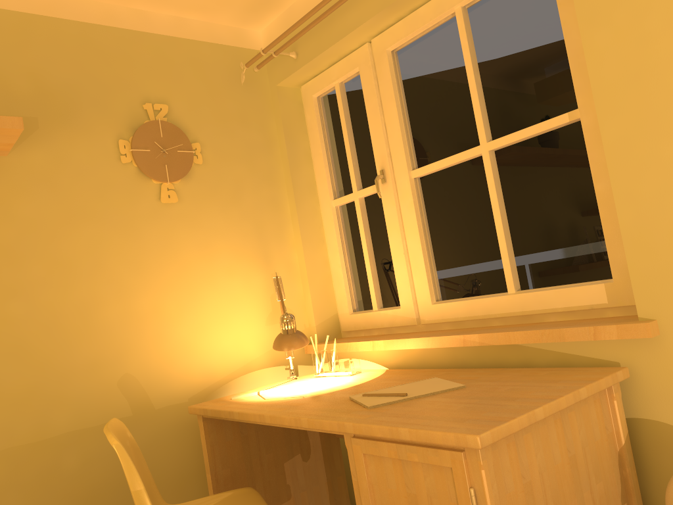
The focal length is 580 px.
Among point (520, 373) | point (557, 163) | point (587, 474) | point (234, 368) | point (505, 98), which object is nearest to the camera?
point (587, 474)

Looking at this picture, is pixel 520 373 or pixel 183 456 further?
pixel 183 456

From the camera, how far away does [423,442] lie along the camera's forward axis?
130 cm

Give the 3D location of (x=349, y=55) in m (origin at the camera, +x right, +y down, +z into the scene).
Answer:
(0.06, -0.88, 2.60)

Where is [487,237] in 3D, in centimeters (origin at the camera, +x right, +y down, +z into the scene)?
(56, -6, 215)

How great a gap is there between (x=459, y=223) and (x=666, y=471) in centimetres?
106

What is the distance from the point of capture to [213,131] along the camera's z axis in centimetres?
264

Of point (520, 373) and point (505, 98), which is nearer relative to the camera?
point (520, 373)

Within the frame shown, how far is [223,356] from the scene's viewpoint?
249 centimetres

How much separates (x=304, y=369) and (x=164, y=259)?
2.74 ft

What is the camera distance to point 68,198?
221 centimetres

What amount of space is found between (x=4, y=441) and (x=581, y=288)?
1965 mm

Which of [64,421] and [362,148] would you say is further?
[362,148]

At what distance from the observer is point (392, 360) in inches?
93.4

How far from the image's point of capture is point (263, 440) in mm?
2361

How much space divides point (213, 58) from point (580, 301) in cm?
191

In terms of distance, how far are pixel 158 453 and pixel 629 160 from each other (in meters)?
1.93

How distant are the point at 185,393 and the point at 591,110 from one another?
1.82 metres

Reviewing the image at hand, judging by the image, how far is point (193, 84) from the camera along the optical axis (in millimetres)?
2618

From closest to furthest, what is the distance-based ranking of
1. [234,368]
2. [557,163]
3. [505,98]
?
[557,163] → [505,98] → [234,368]

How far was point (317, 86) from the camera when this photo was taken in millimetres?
2794

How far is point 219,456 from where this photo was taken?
2.23m

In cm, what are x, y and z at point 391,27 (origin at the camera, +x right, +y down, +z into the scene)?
(23, -92, 239)
